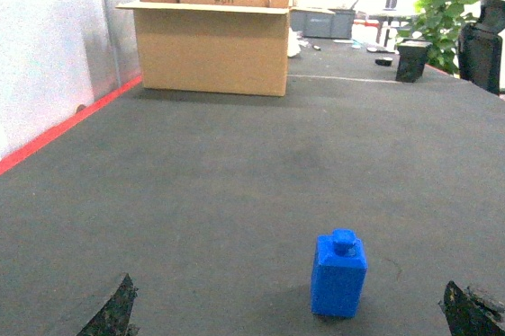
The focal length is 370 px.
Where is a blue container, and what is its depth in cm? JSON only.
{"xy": [339, 264], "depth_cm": 34.3}
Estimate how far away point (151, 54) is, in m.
1.097
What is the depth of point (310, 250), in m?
0.473
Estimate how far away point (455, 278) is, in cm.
43.7
